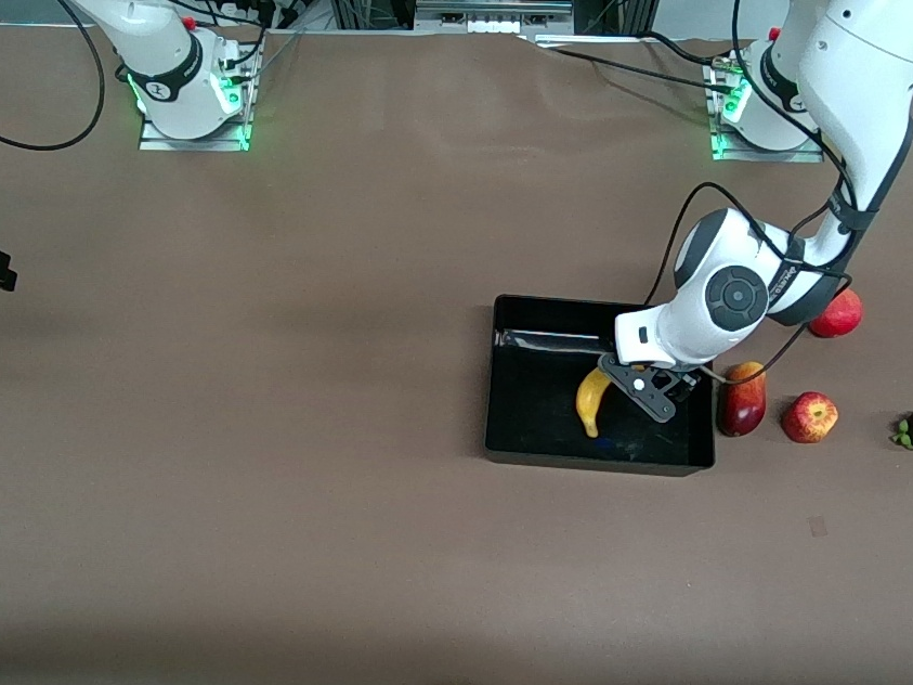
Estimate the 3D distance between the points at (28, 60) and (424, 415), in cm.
102.4
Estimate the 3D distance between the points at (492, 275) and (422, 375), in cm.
21.1
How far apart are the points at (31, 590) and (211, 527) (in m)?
0.262
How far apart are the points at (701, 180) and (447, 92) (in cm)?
48.1
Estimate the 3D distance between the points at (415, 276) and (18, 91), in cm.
82.9
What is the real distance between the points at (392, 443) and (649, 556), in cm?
41.8
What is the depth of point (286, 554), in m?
1.034
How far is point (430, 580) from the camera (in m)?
1.022
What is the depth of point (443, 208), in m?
1.220
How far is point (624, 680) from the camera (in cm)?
97.7
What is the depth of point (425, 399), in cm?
111.0
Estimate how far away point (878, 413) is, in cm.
110.1
